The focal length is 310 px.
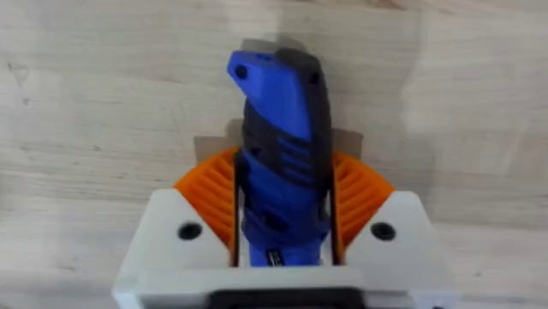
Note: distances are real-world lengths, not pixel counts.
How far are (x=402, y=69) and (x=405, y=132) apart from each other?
39 mm

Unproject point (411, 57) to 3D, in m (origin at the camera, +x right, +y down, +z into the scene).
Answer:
(0.070, -0.048, 0.163)

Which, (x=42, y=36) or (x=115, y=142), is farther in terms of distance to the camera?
(x=115, y=142)

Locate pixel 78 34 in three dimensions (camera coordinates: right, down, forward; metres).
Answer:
(-0.101, -0.059, 0.159)

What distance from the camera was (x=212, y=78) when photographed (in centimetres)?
17.0

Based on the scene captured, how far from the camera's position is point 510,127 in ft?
0.60

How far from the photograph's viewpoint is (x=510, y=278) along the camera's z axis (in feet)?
0.82

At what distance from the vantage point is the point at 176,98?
0.18 metres

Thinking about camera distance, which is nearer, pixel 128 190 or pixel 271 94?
pixel 271 94

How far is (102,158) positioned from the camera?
19.7 cm

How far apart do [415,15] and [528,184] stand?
0.461ft

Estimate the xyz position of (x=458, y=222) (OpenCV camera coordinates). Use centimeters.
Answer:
(12.8, 5.1, 22.1)

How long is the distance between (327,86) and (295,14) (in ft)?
0.13

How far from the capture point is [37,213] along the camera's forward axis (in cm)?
22.2

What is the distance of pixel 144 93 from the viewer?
0.573 feet

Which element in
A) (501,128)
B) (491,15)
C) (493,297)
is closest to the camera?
(491,15)

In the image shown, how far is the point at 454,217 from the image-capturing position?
21.9 centimetres

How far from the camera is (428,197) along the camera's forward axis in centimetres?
21.0

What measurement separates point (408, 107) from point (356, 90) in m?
0.03

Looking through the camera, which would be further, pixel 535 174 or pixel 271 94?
pixel 535 174

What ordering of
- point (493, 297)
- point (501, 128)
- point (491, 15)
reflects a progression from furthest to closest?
point (493, 297)
point (501, 128)
point (491, 15)

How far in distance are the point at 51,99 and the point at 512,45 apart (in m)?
0.25
